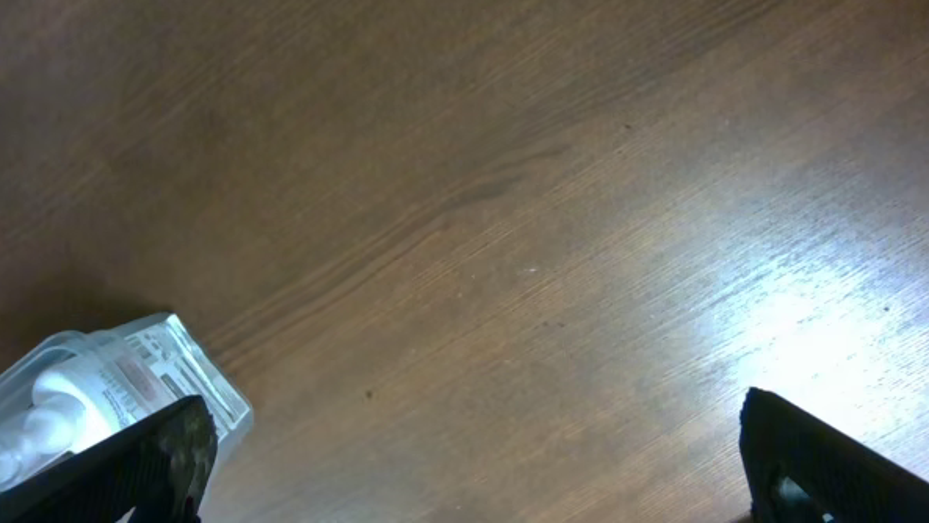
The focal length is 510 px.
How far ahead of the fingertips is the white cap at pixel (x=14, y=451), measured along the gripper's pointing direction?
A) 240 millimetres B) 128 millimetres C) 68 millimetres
B)
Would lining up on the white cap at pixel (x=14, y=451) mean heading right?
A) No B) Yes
A)
